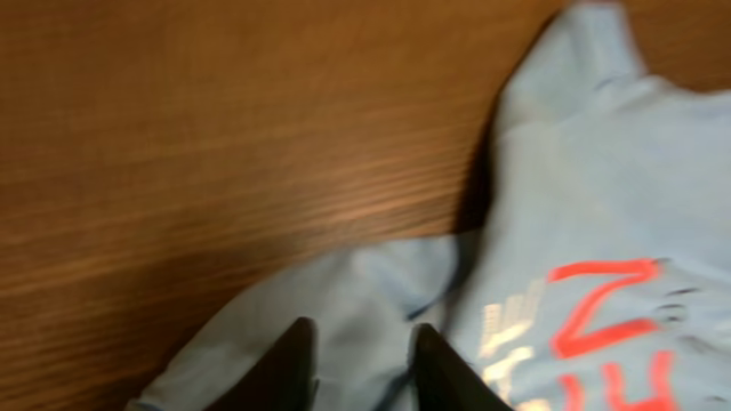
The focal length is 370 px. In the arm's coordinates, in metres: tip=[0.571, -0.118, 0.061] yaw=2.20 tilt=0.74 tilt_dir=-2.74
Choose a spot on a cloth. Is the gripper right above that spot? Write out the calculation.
Cloth: at (585, 319)
Where the gripper would land: (336, 326)
Gap right in the picture ≈ 0.111 m
Gap up in the picture ≈ 0.003 m
Picture right, in the arm's axes = (cos(yaw), sin(yaw)) = (cos(2.20), sin(2.20)) = (-0.589, 0.808)
Picture up, in the arm's axes = (-sin(yaw), cos(yaw)) = (-0.808, -0.589)
Move = gap right · picture right + gap up · picture up = 0.111 · (-0.589, 0.808) + 0.003 · (-0.808, -0.589) = (-0.068, 0.088) m
Target = tip + move = (0.571, -0.118) + (-0.068, 0.088) = (0.503, -0.030) m
Distance to move = √((-0.068)² + 0.088²) = 0.111 m
Lined up (within 0.02 m)? 0.111 ≥ 0.02, so no
